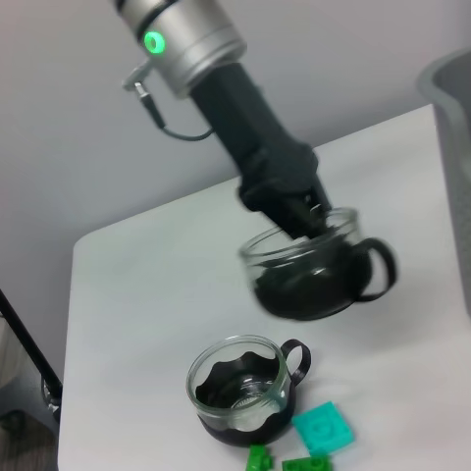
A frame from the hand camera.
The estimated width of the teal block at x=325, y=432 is 3.1 centimetres.
